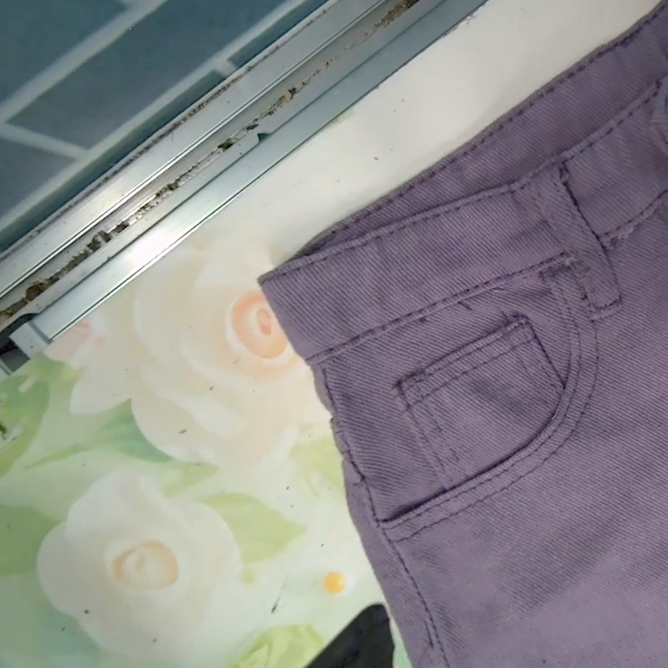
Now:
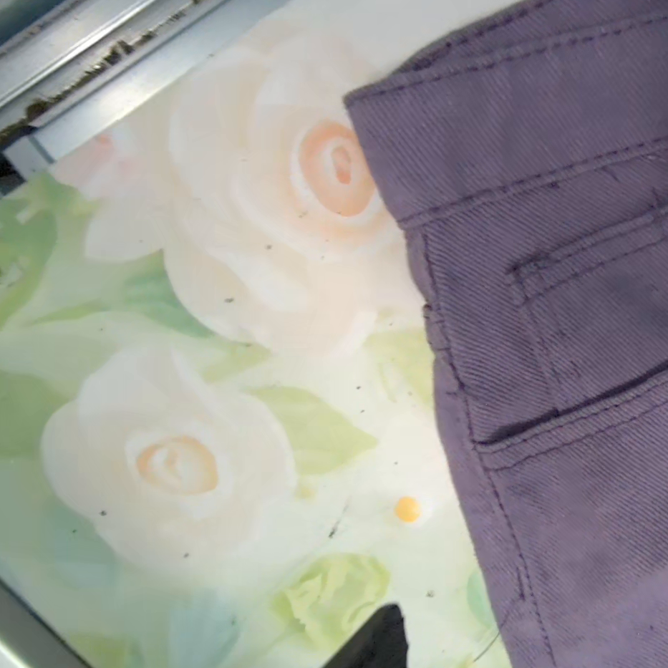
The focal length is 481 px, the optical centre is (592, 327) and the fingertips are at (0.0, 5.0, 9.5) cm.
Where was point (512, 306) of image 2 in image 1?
[398, 412]
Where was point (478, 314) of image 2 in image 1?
[372, 421]
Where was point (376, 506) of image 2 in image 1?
[309, 582]
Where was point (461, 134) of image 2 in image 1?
[345, 294]
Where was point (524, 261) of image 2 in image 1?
[405, 377]
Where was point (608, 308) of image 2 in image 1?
[472, 405]
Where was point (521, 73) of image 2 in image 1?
[387, 246]
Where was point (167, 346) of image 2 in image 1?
[135, 472]
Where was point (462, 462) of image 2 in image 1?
[371, 537]
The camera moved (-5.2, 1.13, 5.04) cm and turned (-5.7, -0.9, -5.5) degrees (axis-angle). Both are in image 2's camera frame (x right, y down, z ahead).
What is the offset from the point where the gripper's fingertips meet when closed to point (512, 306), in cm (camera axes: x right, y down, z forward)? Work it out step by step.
Match in image 1: (398, 412)
Lens distortion: small
With the camera's turn undone = (398, 412) rotated by (5.7, 0.9, 5.5) degrees = (404, 345)
Shift in x = 404 - 512 = -108 px
Pixels from centre = 404 - 592 = -188 px
Depth = (focal length × move right - pixels from centre × move ahead) / shift = (481 × (-5.2) - (-188) × 5.04) / (-108) = (-2501.2 - (-947.52)) / (-108) = -1553.68 / (-108) = 14.4 cm
Right of the camera = (x - centre x) × depth / focal length = (512 - 592) × 14.4 / 481 = -2.4 cm
Down from the camera = (y - centre y) × depth / focal length = (306 - 327) × 14.4 / 481 = -0.6 cm
Offset = (right, down, depth) - fingertips = (-2.4, -0.6, 14.4) - (0.0, 5.0, 9.5) = (-2.4, -5.6, 4.9) cm
Is that point where the fingertips would close? no
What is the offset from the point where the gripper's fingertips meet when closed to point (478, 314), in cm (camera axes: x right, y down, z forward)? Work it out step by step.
Match in image 1: (372, 421)
Lens distortion: small
With the camera's turn undone = (372, 421) rotated by (5.7, 0.9, 5.5) degrees = (378, 351)
Shift in x = 378 - 478 = -100 px
Pixels from centre = 378 - 592 = -214 px
Depth = (focal length × move right - pixels from centre × move ahead) / shift = (481 × (-5.2) - (-214) × 5.04) / (-100) = (-2501.2 - (-1078.56)) / (-100) = -1422.64 / (-100) = 14.2 cm
Right of the camera = (x - centre x) × depth / focal length = (478 - 592) × 14.2 / 481 = -3.4 cm
Down from the camera = (y - centre y) × depth / focal length = (314 - 327) × 14.2 / 481 = -0.4 cm
Offset = (right, down, depth) - fingertips = (-3.4, -0.4, 14.2) - (0.0, 5.0, 9.5) = (-3.4, -5.4, 4.7) cm
Is that point where the fingertips would close? no
